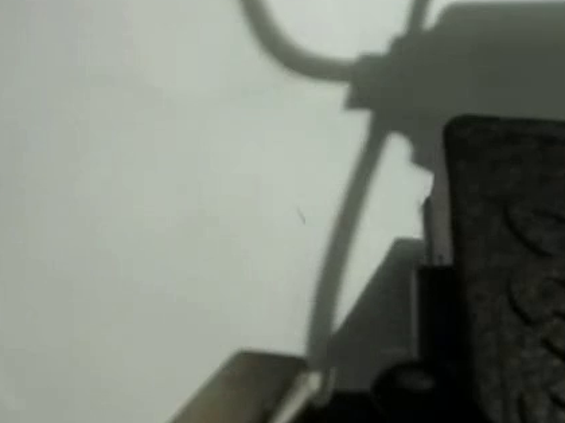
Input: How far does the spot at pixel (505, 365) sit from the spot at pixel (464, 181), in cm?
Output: 3.8 cm
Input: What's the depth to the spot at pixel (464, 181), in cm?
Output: 17.1 cm
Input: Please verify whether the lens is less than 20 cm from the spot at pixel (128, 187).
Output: no
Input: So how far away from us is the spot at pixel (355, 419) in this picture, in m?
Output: 0.122 m
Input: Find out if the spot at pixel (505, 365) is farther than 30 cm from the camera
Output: no
